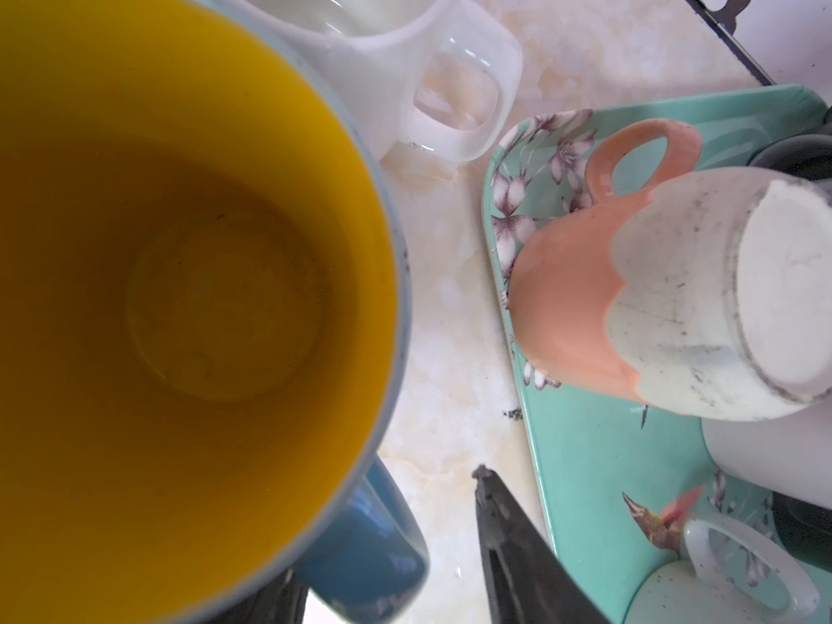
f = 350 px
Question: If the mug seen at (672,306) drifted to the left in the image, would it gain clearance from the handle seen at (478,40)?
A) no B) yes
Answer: A

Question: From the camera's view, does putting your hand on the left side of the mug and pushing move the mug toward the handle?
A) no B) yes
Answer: A

